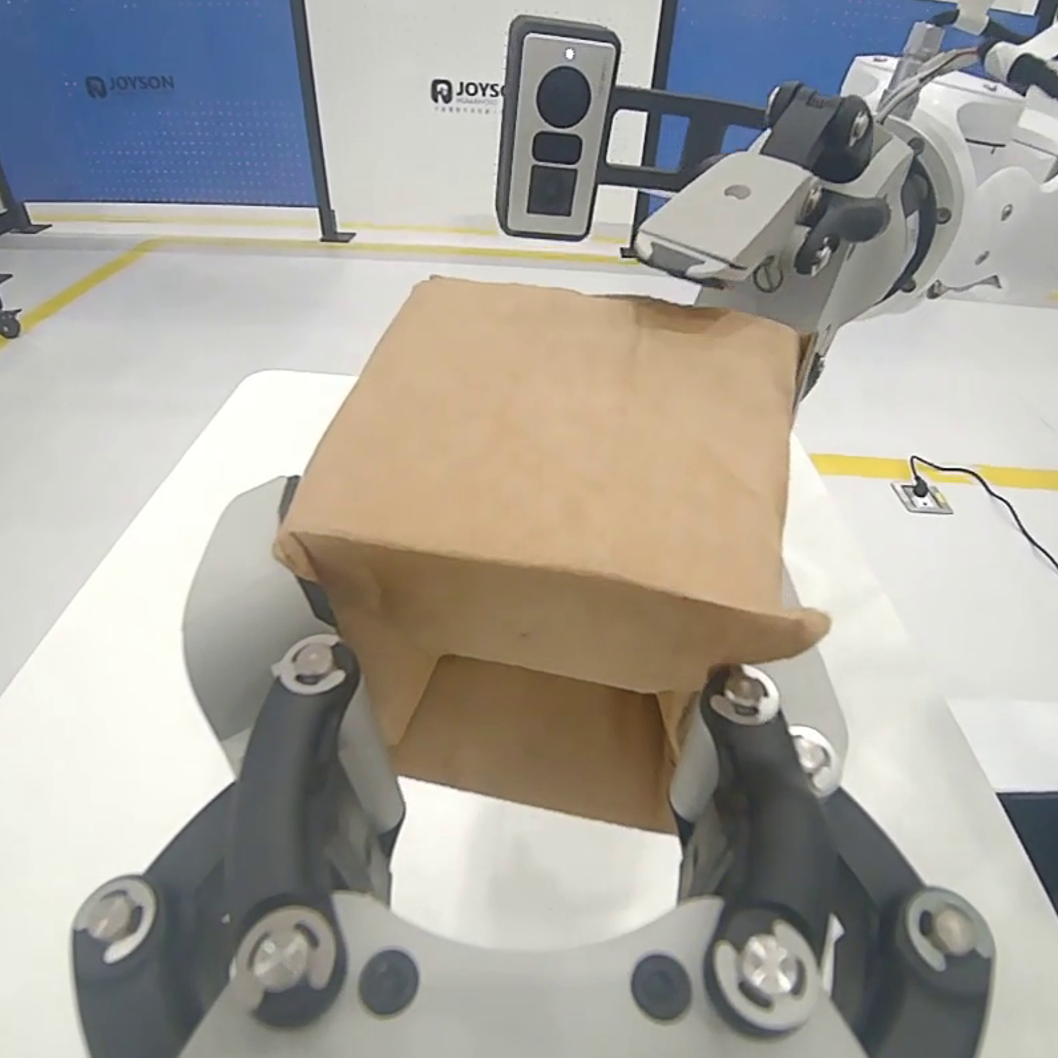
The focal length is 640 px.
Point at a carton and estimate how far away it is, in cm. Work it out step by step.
Location: (550, 463)
Opposite edges: (297, 487), (785, 592)
Span in the image = sqrt((785 - 297)^2 + (592 - 487)^2) = 499 px
Actual span: about 7.3 cm
Depth = focal length * actual span / span in the image = 640 * 7.3 / 499 = 9.4 cm
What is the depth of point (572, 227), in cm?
23.5
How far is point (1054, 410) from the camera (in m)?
2.034
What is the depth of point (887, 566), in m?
1.447
